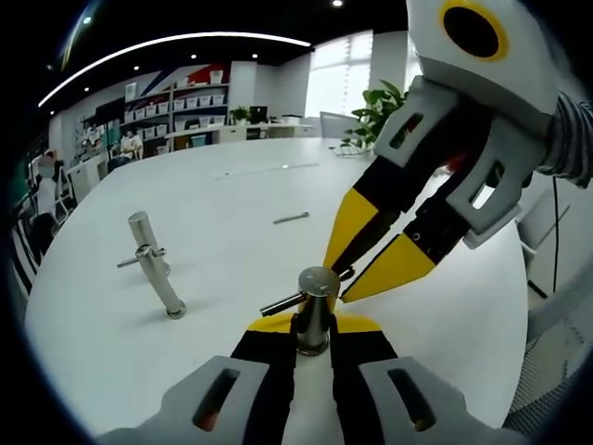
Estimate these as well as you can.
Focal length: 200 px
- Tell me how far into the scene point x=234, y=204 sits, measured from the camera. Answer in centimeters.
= 29
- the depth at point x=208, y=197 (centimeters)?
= 31
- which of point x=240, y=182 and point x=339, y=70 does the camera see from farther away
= point x=339, y=70
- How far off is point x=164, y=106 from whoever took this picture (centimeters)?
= 306
